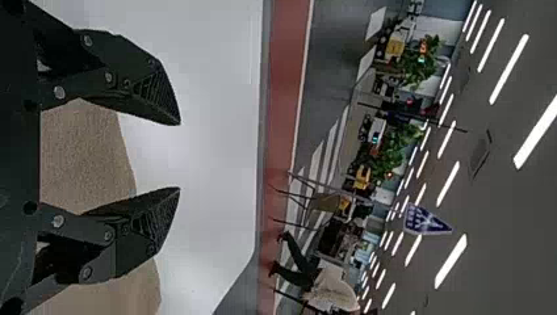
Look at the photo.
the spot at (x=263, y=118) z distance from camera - 2.68 meters.
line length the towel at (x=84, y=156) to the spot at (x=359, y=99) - 7.17 meters.
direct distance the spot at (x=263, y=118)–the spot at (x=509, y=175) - 3.78 meters.
